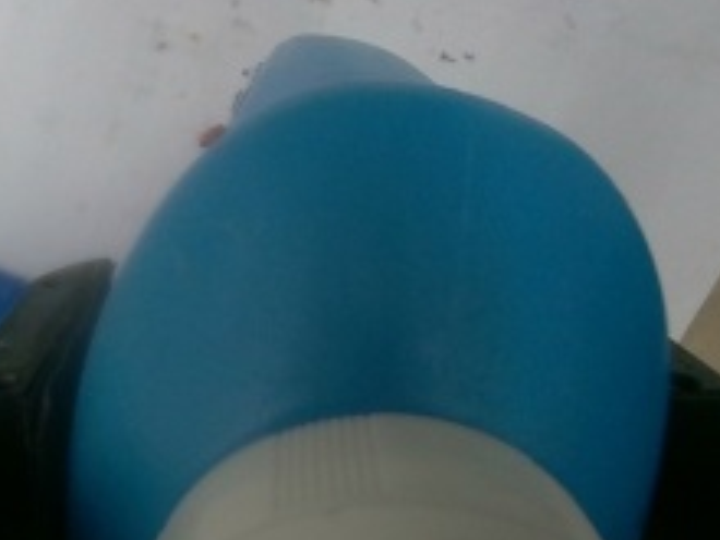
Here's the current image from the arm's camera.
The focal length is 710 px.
**Question:** Compare the spot at pixel (502, 358) with the spot at pixel (453, 57): which one is closer to the camera?
**Answer:** The spot at pixel (502, 358).

**Question:** Compare the spot at pixel (50, 394) with the spot at pixel (561, 109): which one is closer to the camera?
**Answer:** The spot at pixel (50, 394).

**Question:** Compare the spot at pixel (669, 276) with the spot at pixel (240, 427): which one is closer to the camera?
**Answer:** The spot at pixel (240, 427).

**Question:** Work out how far the spot at pixel (620, 27) is from the camera's viewpoint.
**Answer:** Approx. 364 mm.

